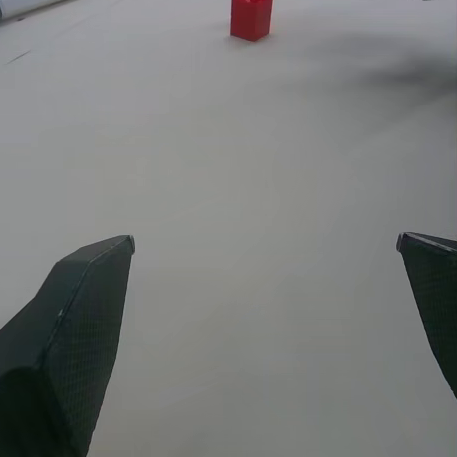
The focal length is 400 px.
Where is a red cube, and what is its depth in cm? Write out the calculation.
Pixel: (250, 4)
Edges: (231, 11), (270, 16)
Apparent size = sqrt((270 - 231)^2 + (16 - 11)^2) = 39 px
Actual size: about 3.6 cm
Depth = focal length * actual size / apparent size = 400 * 3.6 / 39 = 36.9 cm
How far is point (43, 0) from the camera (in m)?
0.408
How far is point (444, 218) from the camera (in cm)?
21.9
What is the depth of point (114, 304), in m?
0.084
